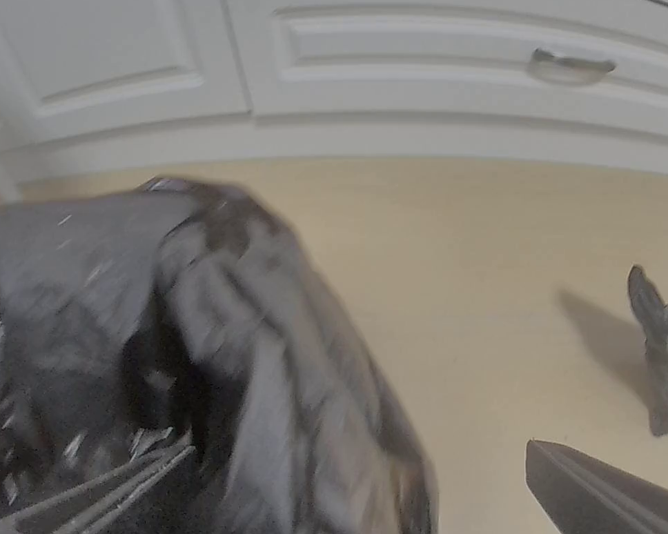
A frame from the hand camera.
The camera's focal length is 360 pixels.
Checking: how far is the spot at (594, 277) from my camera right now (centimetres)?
It's 35.4 cm away.
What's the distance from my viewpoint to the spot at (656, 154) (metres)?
Around 0.423 m.
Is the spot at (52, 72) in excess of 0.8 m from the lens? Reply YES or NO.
NO
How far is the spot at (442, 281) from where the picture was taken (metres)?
Looks like 0.373 m.
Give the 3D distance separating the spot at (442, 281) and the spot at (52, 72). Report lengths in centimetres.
Looks like 58.5 cm.
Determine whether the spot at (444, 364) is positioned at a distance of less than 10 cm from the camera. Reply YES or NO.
NO
